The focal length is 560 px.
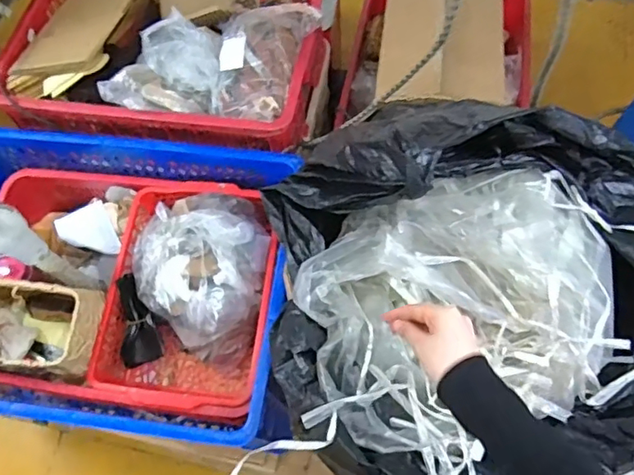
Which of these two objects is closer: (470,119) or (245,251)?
(470,119)

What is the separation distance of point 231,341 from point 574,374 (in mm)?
595

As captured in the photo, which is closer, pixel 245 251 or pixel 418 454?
pixel 418 454

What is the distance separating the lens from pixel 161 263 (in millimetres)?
975

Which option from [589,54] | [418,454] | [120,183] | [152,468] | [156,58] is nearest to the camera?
[418,454]

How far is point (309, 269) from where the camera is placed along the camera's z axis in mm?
684

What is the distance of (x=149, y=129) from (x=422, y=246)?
0.636 m

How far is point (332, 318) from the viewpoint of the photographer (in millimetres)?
716

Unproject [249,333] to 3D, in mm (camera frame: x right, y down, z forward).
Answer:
(-124, 176, 1018)

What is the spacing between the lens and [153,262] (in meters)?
0.988

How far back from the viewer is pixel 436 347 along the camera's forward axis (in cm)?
53.3

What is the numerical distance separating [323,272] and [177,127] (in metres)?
0.483

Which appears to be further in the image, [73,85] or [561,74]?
[561,74]

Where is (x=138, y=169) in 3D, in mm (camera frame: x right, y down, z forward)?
(-346, -131, 1083)

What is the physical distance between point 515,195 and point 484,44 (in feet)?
1.770

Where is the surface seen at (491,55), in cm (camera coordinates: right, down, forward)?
(34.8, -36.5, 111.4)

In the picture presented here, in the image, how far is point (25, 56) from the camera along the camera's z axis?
43.36 inches

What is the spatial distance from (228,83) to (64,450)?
1.028 metres

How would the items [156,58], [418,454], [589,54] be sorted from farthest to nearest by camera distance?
[589,54]
[156,58]
[418,454]

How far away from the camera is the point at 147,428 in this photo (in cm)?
83.8

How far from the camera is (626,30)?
1.963 m

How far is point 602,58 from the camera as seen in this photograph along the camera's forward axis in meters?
2.074

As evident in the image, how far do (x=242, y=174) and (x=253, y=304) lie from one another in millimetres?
242
